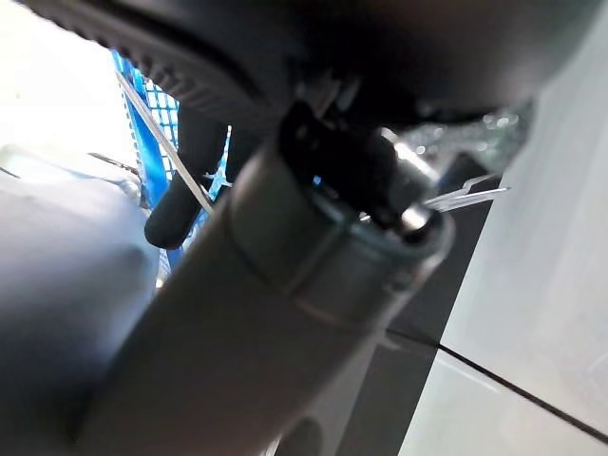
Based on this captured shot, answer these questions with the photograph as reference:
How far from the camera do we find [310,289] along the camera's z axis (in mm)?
50

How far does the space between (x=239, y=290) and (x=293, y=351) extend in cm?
1.6

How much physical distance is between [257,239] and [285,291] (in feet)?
0.033

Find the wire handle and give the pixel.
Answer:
[161,142]

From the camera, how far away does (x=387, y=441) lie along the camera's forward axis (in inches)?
23.62

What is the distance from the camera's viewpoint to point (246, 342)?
54 mm

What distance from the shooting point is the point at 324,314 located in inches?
2.05

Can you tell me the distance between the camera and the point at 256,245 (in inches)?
1.98

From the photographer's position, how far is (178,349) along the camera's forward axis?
5.6 cm

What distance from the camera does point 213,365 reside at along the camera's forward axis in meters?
0.056

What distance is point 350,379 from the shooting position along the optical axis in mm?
543

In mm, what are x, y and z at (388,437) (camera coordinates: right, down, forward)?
(171, 401, 599)

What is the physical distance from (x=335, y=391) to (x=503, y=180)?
54.9 cm

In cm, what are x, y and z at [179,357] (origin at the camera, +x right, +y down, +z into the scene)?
(-2.4, 2.2, 5.6)
